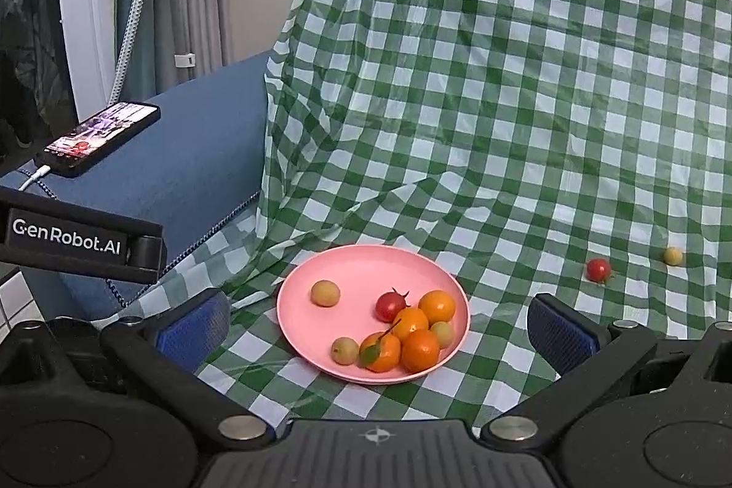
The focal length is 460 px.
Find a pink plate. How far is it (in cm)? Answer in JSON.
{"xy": [365, 269], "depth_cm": 53.5}
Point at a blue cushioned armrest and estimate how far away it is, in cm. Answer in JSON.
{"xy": [184, 172], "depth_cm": 48.7}
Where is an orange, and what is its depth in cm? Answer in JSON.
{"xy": [419, 350], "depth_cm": 39.9}
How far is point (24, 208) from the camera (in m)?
0.101
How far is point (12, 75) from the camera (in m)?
1.460
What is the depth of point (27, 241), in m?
0.102
